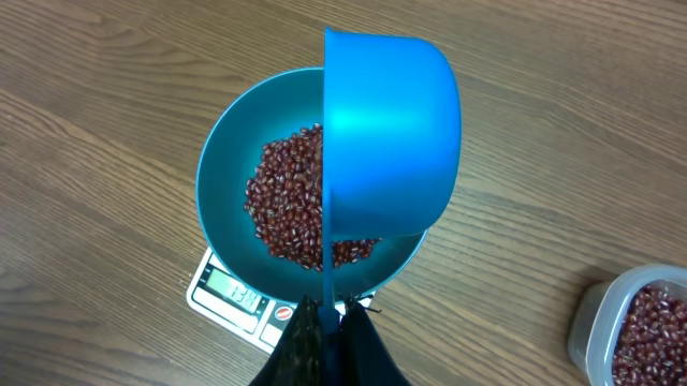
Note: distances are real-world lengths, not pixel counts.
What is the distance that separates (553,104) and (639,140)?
0.086 m

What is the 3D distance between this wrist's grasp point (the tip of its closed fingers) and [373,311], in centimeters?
24.0

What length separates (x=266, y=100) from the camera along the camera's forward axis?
0.270 m

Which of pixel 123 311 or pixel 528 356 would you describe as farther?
pixel 123 311

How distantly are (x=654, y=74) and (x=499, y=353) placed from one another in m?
0.313

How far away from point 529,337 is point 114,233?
0.410m

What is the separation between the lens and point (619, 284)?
249mm

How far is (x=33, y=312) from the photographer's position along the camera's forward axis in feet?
1.118

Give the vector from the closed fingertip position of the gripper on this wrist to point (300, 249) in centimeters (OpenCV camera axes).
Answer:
(-3.2, 1.2, 18.6)

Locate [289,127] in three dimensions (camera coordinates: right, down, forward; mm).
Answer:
(-45, -56, 305)

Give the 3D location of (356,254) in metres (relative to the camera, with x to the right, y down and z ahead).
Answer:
(0.013, 0.051, 0.283)

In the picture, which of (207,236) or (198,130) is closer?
(207,236)

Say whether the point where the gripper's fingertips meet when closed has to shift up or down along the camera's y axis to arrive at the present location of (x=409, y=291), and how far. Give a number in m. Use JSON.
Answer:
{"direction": "down", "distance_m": 0.058}

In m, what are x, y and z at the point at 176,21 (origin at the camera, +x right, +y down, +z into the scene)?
(-0.184, -0.190, 0.387)

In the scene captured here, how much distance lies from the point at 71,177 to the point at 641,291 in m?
0.537

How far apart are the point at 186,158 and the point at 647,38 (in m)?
0.486

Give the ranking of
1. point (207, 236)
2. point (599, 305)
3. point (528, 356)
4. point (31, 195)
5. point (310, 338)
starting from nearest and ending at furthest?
point (310, 338)
point (207, 236)
point (599, 305)
point (528, 356)
point (31, 195)

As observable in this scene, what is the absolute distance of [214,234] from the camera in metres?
0.245

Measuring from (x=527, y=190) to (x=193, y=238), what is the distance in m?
0.328

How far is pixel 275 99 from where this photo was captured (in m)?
0.274

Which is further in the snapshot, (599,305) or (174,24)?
(174,24)

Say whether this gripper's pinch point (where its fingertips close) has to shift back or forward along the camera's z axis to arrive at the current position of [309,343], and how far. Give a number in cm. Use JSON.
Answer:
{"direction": "back", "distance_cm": 2.8}

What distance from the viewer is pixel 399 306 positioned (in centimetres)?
32.1

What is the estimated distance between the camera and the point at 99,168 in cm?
36.2

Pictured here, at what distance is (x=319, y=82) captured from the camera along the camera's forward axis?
26.3cm

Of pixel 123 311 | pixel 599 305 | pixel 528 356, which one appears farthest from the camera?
pixel 123 311

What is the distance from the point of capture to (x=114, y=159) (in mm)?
363
